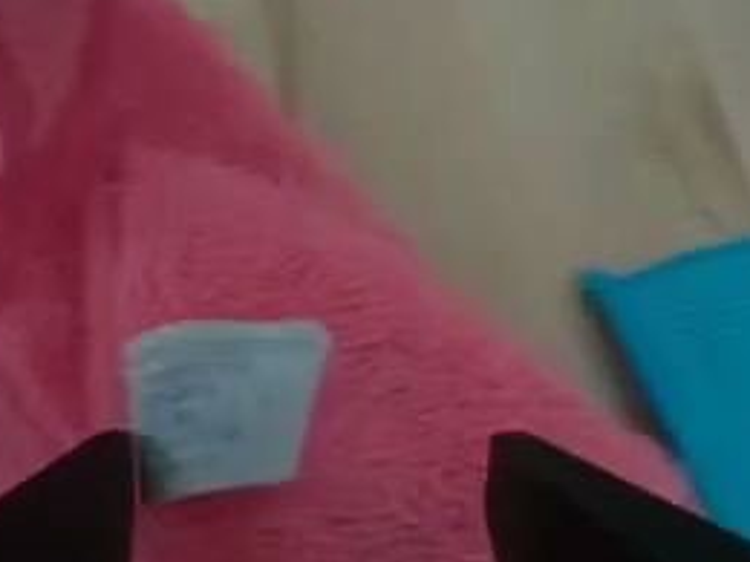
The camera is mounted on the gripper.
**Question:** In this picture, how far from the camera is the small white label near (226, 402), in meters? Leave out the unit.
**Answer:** 0.118

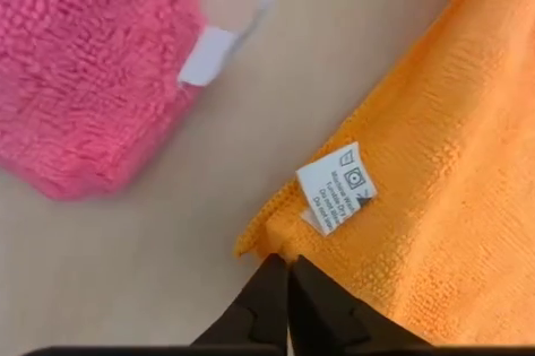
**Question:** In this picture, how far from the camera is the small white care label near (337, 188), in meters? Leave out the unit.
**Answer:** 0.113

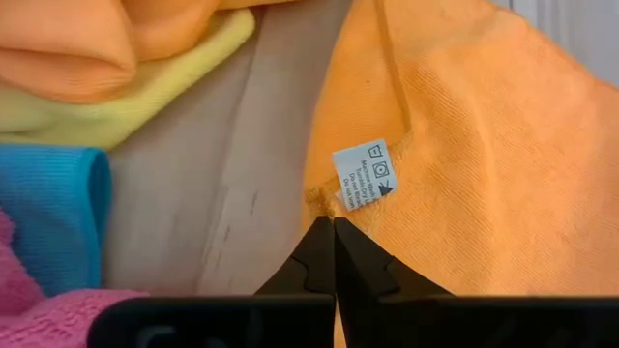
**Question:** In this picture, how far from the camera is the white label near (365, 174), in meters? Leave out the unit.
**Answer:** 0.124

